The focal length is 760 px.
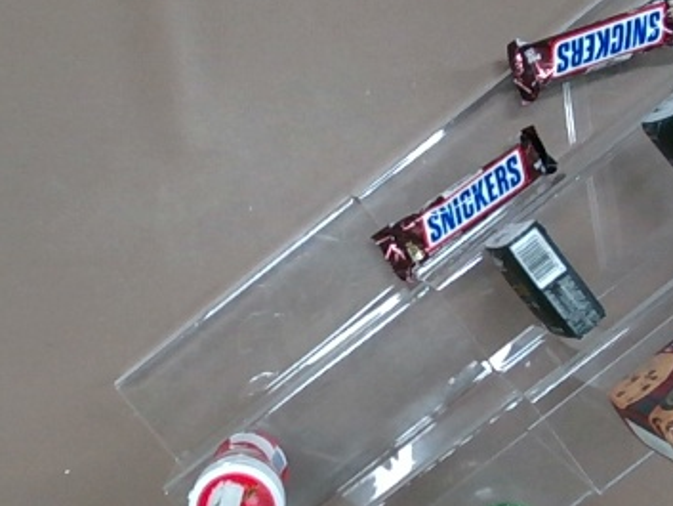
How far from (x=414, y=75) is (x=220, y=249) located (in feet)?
0.645

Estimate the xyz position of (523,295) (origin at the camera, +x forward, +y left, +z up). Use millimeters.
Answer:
(455, -113, -25)

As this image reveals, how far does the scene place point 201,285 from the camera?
1.897ft

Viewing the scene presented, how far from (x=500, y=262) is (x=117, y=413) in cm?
31.9

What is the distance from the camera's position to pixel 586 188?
0.585m

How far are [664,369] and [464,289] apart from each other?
195 mm

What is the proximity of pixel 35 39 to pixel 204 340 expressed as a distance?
254 mm

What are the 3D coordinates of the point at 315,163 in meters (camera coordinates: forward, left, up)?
(0.582, 0.016, 0.067)

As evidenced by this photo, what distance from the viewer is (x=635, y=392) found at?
41.8 centimetres

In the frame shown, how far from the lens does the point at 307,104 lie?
58.3 cm

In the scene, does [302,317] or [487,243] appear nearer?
[487,243]

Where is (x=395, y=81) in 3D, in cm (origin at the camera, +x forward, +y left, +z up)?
(58.3, -4.5, 12.9)

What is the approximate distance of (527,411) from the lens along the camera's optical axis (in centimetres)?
45.2

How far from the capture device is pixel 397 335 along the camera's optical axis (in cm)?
57.9

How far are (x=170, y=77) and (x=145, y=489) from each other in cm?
31.6

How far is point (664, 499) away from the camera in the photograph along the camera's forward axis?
582mm

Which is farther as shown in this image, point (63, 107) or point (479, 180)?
point (63, 107)

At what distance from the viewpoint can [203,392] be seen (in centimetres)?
57.5

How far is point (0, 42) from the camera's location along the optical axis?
0.578m

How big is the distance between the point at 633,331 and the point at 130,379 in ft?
1.222

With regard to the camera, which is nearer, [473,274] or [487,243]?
[487,243]
